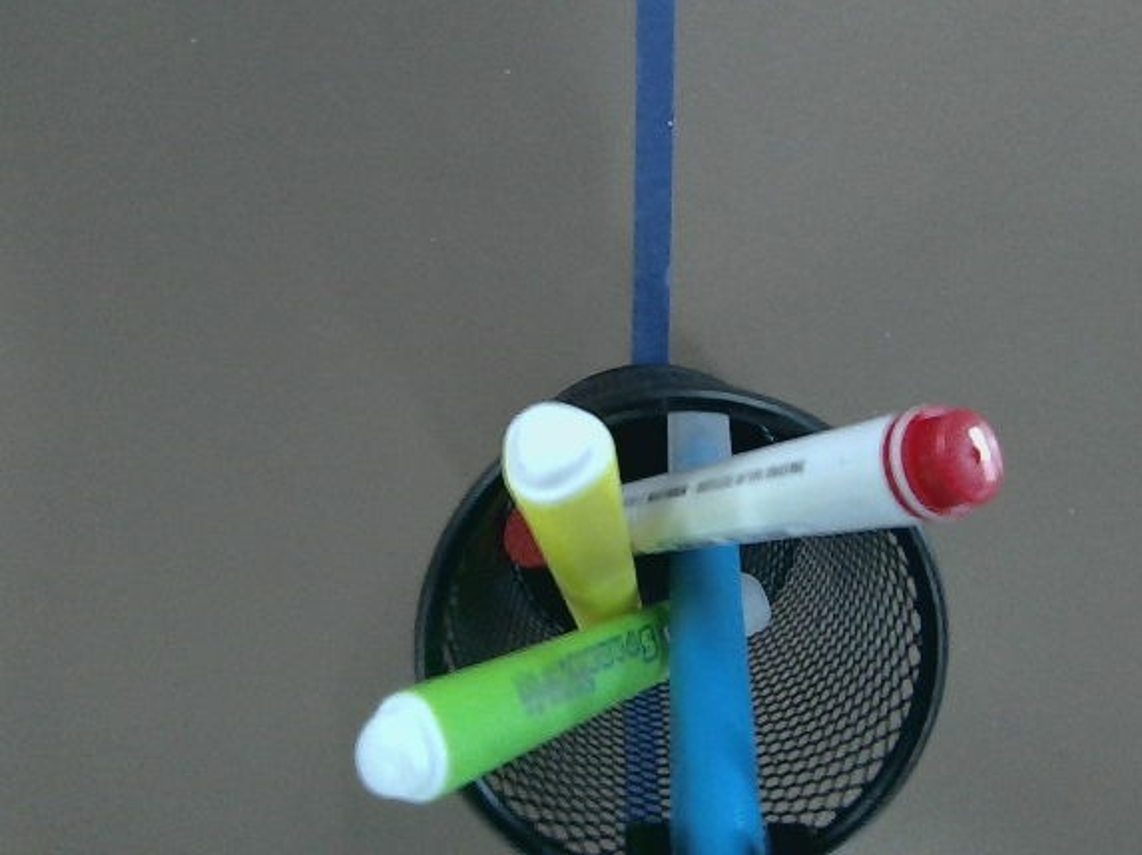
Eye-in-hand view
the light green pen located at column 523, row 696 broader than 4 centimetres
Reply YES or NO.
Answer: NO
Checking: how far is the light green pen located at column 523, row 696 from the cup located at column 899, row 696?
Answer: Roughly 7.7 centimetres in a straight line.
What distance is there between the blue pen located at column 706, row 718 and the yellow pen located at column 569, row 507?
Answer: About 5.1 centimetres, straight-line.
